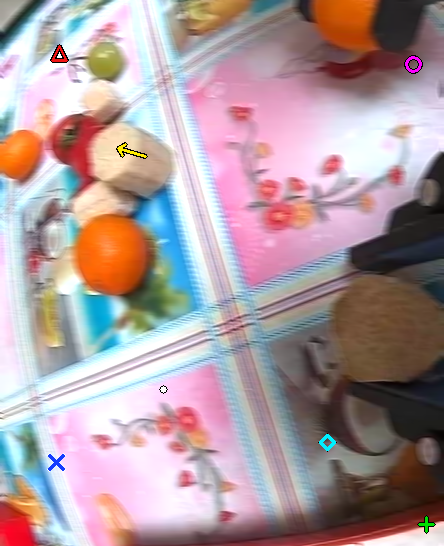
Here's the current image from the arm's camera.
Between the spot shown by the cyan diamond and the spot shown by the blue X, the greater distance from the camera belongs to the spot shown by the blue X.
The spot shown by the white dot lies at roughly 6.3 in from the camera.
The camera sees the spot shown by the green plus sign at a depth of 3.0 in.
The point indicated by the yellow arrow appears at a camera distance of 5.8 in.
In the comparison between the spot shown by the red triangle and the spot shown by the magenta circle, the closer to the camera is the spot shown by the magenta circle.
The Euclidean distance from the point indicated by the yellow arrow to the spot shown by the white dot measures 4.3 in.
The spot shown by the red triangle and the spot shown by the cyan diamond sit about 14.4 in from each other.
